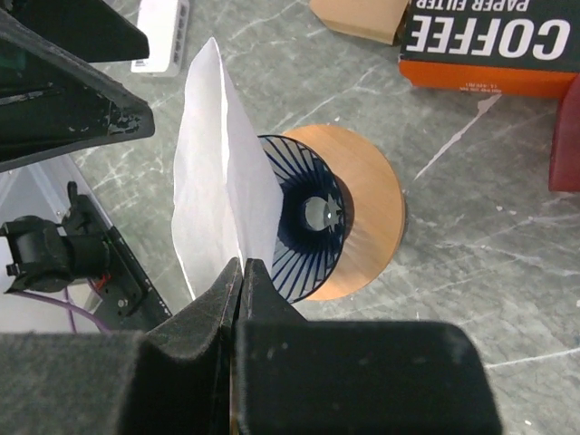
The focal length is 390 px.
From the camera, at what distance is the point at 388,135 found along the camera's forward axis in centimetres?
39.2

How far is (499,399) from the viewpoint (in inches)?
13.75

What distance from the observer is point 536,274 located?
339 mm

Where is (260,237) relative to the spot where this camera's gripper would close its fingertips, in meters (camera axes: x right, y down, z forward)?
(0.004, -0.010, 0.010)

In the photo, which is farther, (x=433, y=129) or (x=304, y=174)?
(x=433, y=129)

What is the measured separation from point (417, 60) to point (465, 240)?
16.2 cm

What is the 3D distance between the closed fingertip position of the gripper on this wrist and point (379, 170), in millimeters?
136

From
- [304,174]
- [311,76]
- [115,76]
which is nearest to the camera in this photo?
[304,174]

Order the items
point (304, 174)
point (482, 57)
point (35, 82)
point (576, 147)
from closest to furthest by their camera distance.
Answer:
point (35, 82), point (304, 174), point (576, 147), point (482, 57)

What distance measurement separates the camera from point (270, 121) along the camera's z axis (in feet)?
1.475

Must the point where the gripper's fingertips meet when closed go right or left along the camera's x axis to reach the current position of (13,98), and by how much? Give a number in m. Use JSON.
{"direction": "left", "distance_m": 0.078}

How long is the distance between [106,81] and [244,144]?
55 millimetres

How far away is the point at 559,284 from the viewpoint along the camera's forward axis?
33.2 cm

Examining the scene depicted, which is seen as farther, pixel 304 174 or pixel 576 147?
pixel 576 147

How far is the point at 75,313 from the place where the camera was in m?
0.594

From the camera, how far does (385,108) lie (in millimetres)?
394

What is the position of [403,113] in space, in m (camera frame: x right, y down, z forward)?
(0.109, -0.100, 0.386)

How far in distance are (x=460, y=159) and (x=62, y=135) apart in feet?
1.074

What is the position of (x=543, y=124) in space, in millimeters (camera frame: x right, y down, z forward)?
(209, -77, 338)

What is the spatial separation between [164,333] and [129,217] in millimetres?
516

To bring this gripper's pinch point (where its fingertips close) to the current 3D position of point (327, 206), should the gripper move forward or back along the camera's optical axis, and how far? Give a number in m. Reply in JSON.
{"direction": "forward", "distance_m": 0.119}

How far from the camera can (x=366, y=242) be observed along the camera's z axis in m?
0.256

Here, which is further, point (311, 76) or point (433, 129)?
point (311, 76)

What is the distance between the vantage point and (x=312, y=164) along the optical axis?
218 millimetres

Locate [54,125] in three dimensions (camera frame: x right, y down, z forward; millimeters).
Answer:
(-87, -34, 139)

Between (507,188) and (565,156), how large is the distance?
0.244 ft

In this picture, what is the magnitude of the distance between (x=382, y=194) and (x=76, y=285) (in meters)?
0.535
